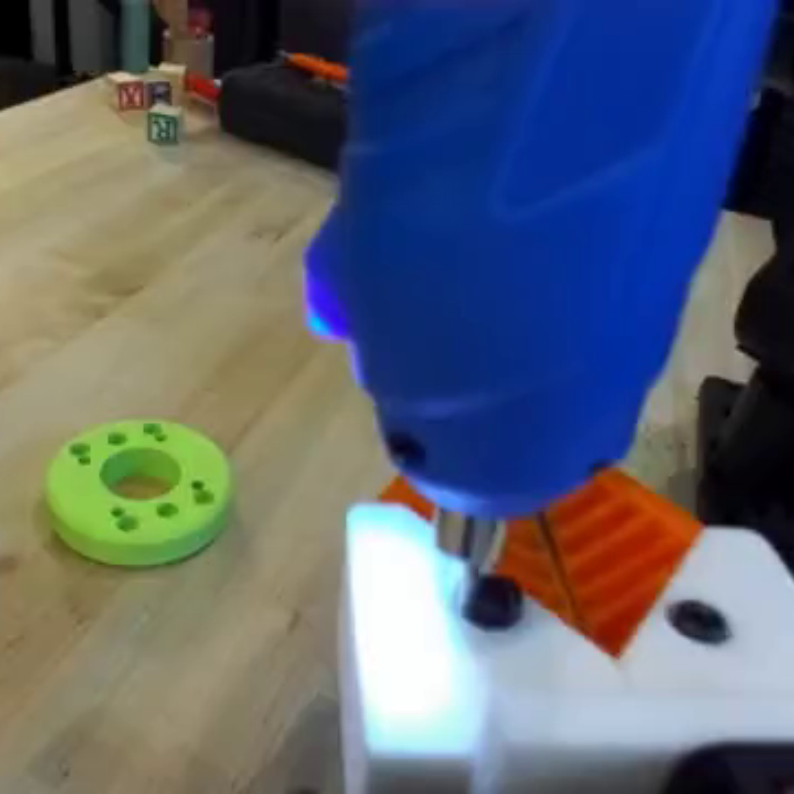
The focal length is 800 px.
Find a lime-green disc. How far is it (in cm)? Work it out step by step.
Pixel: (140, 473)
Endpoints: (47, 492), (230, 492)
Apparent size = 230 - 47 = 183 px
Actual size ~ 8.4 cm
Depth = focal length * actual size / apparent size = 800 * 8.4 / 183 = 36.7 cm
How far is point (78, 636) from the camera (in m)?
0.332
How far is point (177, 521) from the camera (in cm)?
36.5
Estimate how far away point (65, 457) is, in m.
0.389
